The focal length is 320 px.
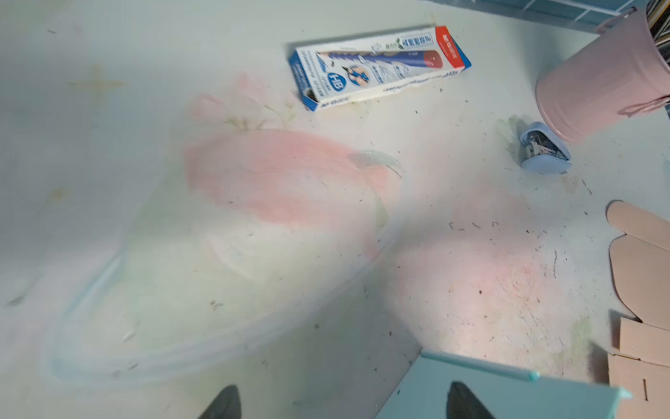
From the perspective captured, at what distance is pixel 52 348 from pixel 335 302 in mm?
172

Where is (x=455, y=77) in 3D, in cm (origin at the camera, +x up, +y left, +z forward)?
(13.7, -13.5, 36.2)

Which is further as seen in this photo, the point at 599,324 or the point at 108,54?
the point at 599,324

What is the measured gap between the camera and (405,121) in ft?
1.051

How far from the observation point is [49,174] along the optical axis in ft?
0.679

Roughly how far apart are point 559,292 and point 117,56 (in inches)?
17.66

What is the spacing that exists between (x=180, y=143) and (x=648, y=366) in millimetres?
527

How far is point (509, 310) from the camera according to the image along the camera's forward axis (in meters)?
0.308

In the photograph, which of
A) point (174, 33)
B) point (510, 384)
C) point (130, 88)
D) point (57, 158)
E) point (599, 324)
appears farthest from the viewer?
point (599, 324)

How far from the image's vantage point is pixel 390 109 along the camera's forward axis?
1.039ft

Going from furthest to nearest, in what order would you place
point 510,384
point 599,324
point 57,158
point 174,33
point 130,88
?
1. point 599,324
2. point 174,33
3. point 130,88
4. point 57,158
5. point 510,384

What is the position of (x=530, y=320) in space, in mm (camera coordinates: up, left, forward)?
(-102, -193, 315)

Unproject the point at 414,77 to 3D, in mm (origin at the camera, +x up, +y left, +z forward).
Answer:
(120, -78, 318)

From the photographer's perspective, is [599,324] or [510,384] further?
[599,324]

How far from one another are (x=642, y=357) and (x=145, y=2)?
58.9 cm

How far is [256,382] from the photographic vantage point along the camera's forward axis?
0.713ft

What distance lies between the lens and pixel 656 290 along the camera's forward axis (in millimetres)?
399

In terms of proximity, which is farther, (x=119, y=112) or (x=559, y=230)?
(x=559, y=230)

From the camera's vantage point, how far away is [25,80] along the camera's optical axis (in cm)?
21.5

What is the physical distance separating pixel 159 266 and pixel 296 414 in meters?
0.131

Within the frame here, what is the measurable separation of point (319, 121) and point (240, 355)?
0.182 m

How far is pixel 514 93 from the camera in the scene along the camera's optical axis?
0.393 m

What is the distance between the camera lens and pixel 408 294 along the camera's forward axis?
0.274m
